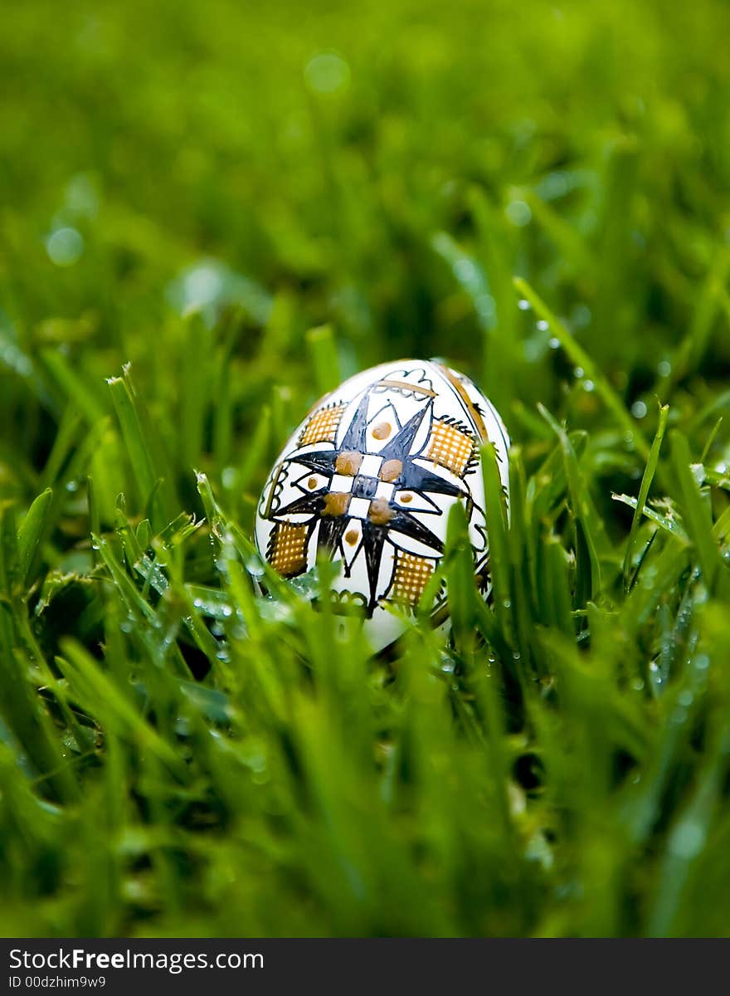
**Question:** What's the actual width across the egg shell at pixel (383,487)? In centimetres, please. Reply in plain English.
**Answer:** The real width of the egg shell at pixel (383,487) is roughly 4.2 centimetres.

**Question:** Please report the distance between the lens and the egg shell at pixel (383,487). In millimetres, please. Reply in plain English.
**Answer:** From the viewpoint of this photo, the egg shell at pixel (383,487) is 252 millimetres away.

